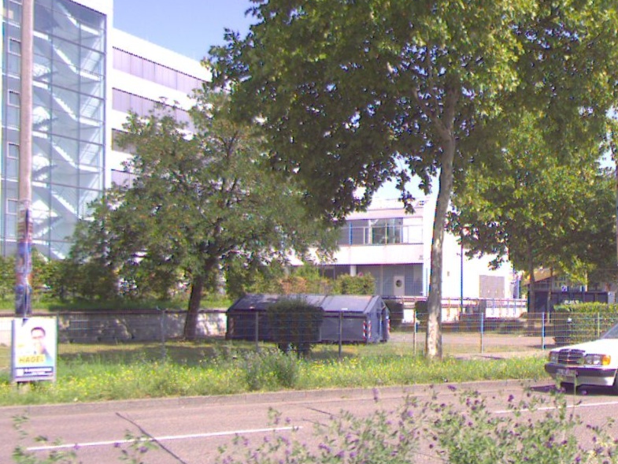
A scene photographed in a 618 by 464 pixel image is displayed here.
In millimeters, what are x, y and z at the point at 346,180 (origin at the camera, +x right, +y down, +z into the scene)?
(1008, -1288, 20701)

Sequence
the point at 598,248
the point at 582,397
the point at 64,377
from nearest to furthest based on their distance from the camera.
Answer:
1. the point at 582,397
2. the point at 64,377
3. the point at 598,248

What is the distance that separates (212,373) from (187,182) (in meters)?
17.1

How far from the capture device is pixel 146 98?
29599 millimetres

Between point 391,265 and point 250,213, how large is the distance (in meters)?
53.2

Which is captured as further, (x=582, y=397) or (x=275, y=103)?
(x=275, y=103)

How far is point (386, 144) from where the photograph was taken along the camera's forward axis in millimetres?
18646

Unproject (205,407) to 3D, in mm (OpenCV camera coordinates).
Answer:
(-1407, 2360, 11157)

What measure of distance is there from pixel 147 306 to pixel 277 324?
13.6 m

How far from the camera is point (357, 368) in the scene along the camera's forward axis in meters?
13.9

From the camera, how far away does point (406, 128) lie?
18127 millimetres

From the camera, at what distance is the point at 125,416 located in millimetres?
10432

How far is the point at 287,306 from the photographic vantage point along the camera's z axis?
2330cm

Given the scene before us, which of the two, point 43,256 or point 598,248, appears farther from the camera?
point 598,248

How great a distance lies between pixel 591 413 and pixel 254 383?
221 inches

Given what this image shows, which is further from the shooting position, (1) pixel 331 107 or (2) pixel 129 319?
(2) pixel 129 319

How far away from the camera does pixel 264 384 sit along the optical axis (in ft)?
42.2

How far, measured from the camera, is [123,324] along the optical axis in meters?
34.5

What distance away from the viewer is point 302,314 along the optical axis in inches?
925

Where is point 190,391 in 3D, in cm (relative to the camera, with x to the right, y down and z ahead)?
(-176, 235, 1232)

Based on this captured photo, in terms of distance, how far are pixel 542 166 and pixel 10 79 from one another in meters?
30.6

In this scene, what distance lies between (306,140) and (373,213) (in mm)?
62540

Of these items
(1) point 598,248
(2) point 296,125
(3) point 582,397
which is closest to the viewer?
(3) point 582,397
